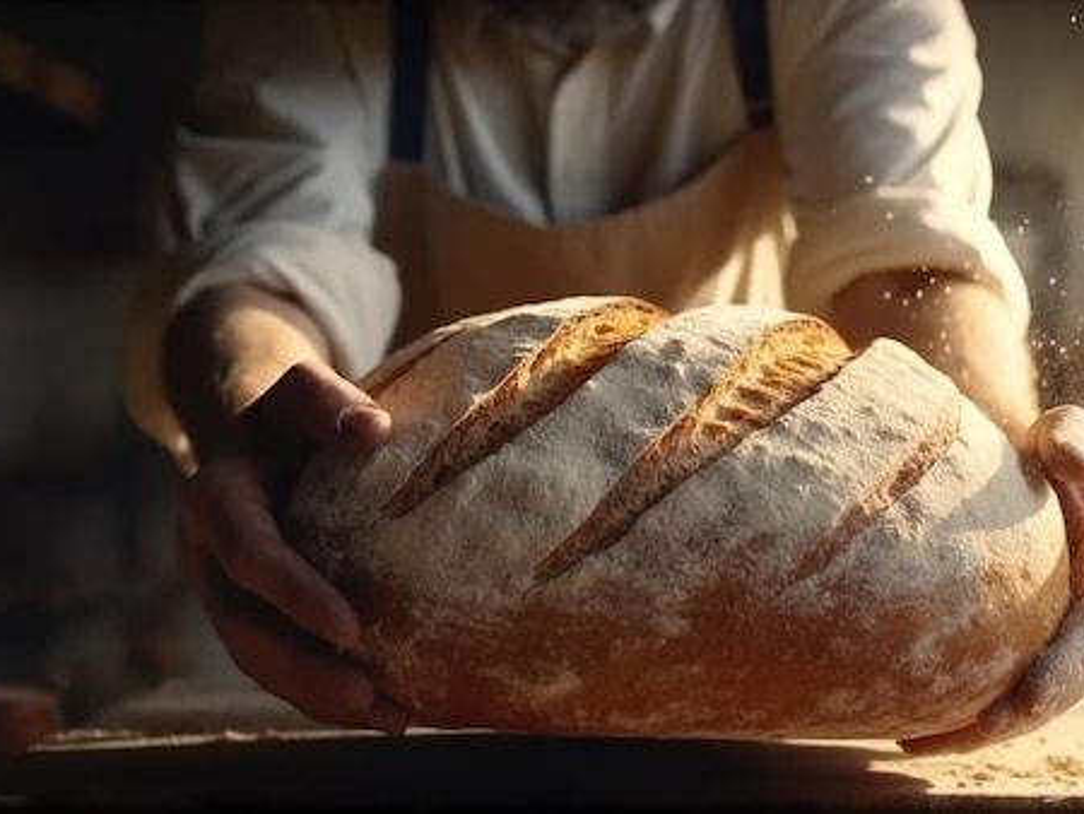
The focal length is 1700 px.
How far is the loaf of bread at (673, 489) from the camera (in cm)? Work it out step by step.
Edges: (283, 513), (1063, 518)
Actual span ~ 30.3 cm
Span in the image = sqrt((1063 - 283)**2 + (518 - 513)**2) = 780 px
Distance = focal length * actual span / span in the image = 1700 * 30.3 / 780 = 66.0 cm
